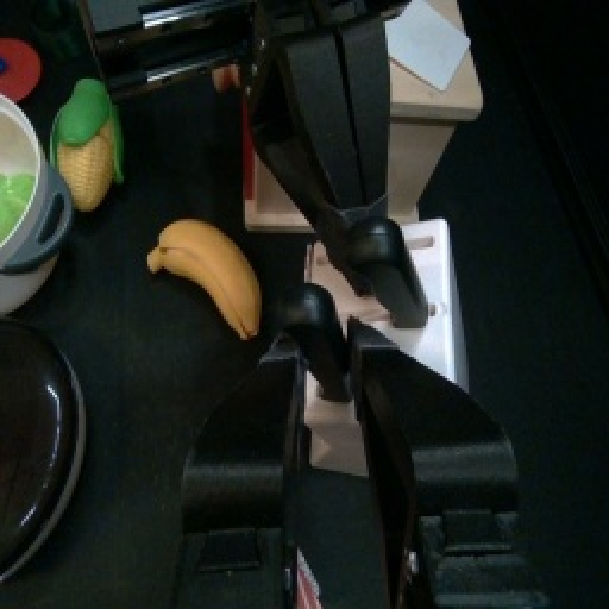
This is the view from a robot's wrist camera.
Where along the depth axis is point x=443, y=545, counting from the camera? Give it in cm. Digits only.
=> 6.9
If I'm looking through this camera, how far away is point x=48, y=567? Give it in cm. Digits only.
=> 20.5
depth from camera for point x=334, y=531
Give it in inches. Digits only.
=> 9.0
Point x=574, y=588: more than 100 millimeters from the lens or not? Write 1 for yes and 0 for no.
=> 1
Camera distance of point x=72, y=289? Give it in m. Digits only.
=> 0.257
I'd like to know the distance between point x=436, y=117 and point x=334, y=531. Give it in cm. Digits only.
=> 19.7
